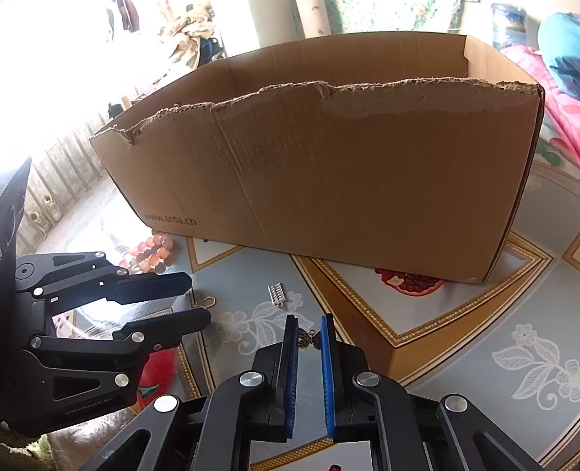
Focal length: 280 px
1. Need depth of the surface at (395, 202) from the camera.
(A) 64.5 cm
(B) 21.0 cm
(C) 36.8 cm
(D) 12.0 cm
(D) 12.0 cm
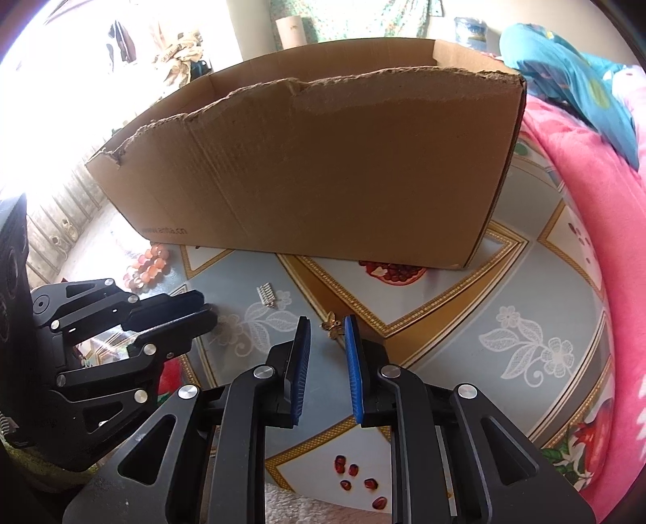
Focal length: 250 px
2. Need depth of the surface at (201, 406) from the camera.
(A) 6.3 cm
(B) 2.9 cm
(A) 6.3 cm
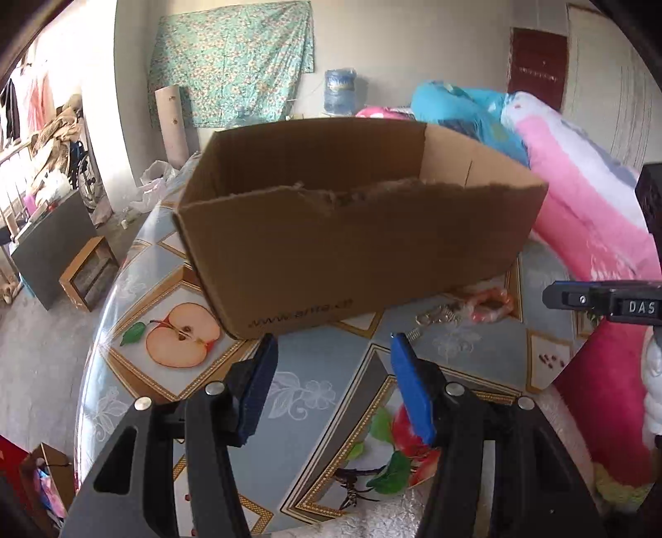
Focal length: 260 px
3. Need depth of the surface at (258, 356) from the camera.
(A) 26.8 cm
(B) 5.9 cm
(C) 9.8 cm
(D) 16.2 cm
(C) 9.8 cm
